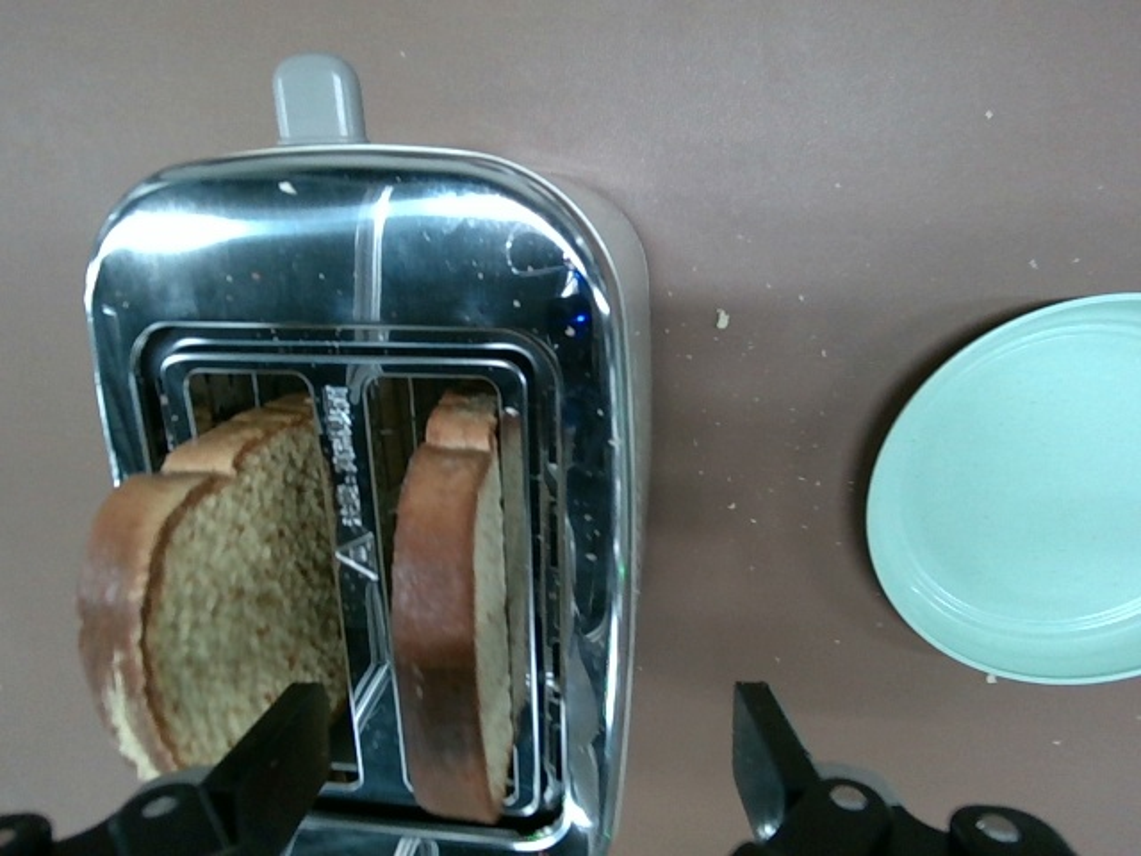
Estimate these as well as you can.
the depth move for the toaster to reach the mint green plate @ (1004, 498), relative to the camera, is farther
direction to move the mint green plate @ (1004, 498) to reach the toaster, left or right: left
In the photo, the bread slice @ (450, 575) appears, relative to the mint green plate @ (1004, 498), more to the left.
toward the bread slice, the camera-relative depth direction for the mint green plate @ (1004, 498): closer
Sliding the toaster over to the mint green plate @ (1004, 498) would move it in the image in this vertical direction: down.
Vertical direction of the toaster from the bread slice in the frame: up
